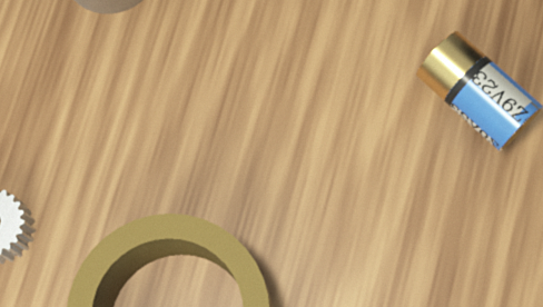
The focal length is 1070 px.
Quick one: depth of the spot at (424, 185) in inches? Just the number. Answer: 23.1
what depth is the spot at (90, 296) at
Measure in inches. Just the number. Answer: 21.0
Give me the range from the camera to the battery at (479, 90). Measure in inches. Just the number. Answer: 22.3
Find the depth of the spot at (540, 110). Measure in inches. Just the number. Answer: 22.8
